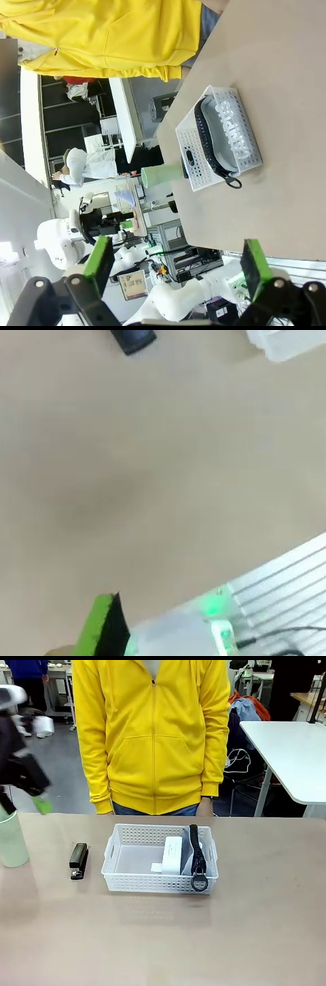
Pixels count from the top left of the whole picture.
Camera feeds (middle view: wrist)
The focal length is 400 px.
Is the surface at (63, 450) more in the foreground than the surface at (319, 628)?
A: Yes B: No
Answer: A
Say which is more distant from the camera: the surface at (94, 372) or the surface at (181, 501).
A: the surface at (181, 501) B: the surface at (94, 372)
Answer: A
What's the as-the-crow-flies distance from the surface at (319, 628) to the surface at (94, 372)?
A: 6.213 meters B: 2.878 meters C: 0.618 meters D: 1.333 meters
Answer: C
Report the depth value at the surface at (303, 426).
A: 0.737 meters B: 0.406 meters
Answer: B
